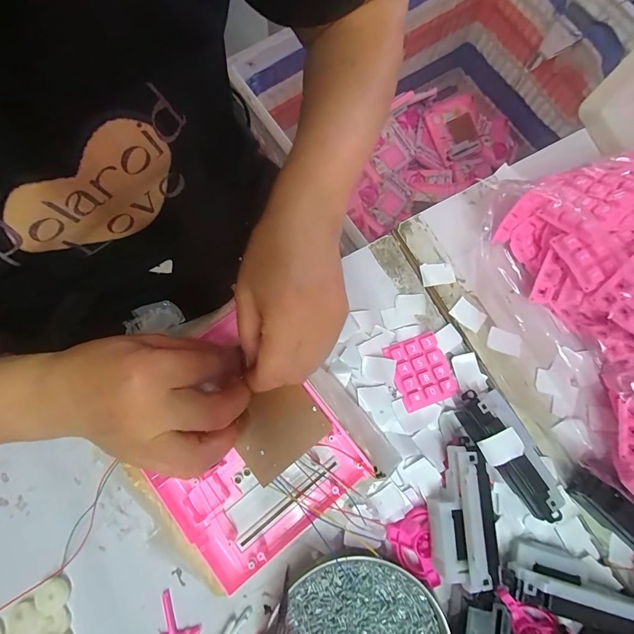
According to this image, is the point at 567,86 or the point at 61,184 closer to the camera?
the point at 61,184

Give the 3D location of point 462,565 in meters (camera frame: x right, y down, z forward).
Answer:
(0.107, 0.183, 0.255)

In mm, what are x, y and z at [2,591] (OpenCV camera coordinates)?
(-250, 217, 275)

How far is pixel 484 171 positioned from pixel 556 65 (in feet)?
0.94

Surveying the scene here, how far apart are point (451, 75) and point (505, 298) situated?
1.18 meters

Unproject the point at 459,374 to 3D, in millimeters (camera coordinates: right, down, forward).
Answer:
(127, 51, 310)

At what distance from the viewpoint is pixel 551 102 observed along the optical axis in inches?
38.09

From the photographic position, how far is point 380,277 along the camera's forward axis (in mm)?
337

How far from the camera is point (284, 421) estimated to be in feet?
0.89

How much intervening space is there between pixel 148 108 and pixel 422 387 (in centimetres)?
28.1

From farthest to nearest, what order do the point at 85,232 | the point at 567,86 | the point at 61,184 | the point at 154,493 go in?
1. the point at 567,86
2. the point at 154,493
3. the point at 85,232
4. the point at 61,184

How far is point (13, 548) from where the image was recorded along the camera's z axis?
0.915 ft

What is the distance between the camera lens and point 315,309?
0.677ft

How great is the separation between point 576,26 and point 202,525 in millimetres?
1241

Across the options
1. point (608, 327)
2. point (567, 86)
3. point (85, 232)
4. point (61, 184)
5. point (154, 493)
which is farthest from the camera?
point (567, 86)

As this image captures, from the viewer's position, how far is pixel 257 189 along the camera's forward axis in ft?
1.35

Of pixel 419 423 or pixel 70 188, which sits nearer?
pixel 70 188

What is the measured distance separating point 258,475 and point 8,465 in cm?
21.6

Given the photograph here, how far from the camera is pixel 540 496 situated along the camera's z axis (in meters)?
0.26

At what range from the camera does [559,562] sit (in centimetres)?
27.5

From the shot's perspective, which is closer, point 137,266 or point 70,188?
point 70,188

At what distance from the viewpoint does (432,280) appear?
32.2 cm

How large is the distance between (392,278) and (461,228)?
0.08 m
